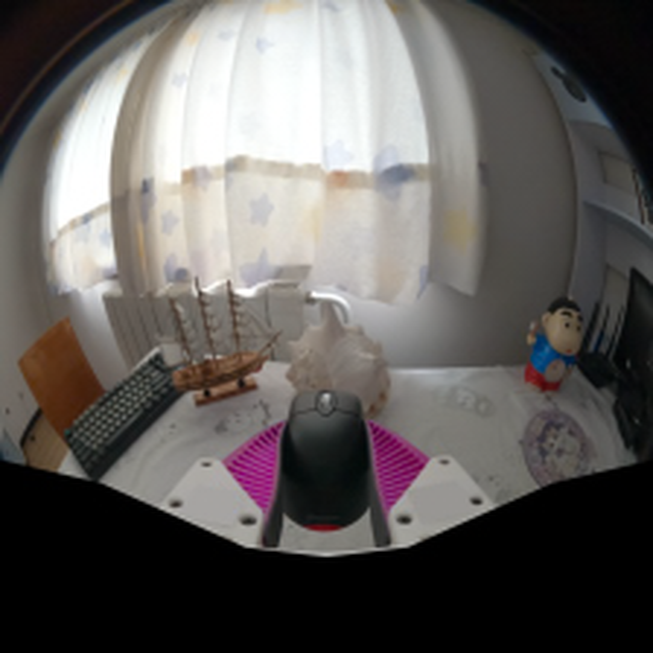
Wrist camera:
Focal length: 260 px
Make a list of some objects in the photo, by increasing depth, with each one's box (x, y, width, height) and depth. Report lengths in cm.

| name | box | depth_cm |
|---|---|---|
| large white seashell | [286, 303, 105, 117] | 39.2 |
| wooden model ship | [169, 280, 111, 125] | 43.1 |
| white radiator | [102, 283, 248, 84] | 75.7 |

